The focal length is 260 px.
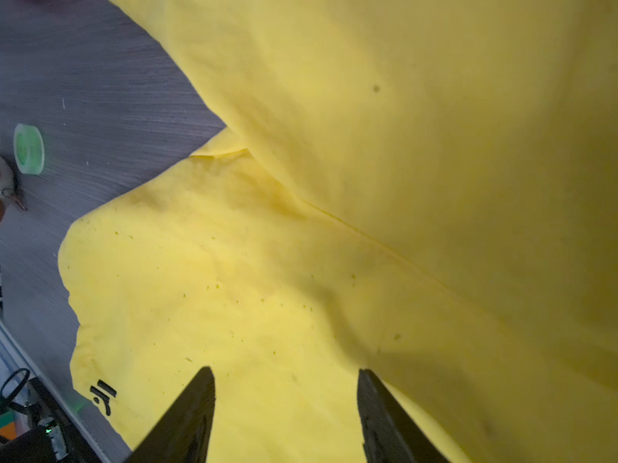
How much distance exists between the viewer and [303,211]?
0.388 ft

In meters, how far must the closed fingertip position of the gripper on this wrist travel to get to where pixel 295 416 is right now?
0.056

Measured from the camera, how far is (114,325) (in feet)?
0.663

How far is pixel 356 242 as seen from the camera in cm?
11.3

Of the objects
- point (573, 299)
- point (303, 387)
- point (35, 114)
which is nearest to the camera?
point (573, 299)

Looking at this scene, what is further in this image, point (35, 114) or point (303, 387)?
point (35, 114)

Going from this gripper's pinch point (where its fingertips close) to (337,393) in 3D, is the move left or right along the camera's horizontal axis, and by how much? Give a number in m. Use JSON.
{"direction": "right", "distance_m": 0.022}

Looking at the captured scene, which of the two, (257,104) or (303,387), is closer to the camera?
(257,104)

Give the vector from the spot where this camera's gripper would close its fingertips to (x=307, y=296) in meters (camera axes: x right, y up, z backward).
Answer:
(0.008, 0.024, -0.024)

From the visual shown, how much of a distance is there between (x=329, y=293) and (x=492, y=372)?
0.213 ft

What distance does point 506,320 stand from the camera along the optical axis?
101mm

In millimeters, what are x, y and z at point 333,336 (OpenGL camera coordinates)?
(10, -43, -115)

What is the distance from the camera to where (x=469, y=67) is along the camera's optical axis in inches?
3.64

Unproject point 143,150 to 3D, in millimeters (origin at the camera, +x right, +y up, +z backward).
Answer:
(-124, 57, -184)

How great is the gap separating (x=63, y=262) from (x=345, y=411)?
264 mm

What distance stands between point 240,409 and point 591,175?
18.2cm

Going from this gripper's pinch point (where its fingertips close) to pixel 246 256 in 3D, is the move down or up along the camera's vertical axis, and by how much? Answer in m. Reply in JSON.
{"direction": "up", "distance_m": 0.040}

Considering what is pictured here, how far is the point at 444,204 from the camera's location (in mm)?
100

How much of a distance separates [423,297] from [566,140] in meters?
0.065

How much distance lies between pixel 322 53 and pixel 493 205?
0.081 m

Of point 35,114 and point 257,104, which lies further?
point 35,114

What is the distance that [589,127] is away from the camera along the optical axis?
0.284 ft

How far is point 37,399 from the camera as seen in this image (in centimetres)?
31.8

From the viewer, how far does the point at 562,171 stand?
0.296 ft

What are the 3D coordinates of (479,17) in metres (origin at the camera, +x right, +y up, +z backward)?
(0.054, 0.064, -0.090)

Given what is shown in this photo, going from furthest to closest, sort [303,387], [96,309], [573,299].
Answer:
[96,309] → [303,387] → [573,299]

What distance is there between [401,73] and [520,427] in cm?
12.6
